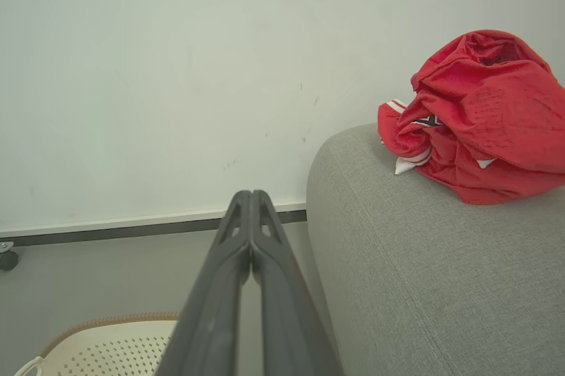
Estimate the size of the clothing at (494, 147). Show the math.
Physical size: about 17.6 cm
Endpoints: (424, 63), (535, 195)
Size in the image = sqrt((535 - 424)^2 + (195 - 63)^2) = 172 px
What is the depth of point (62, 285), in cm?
74.4
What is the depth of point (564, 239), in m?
0.236
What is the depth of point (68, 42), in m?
0.601
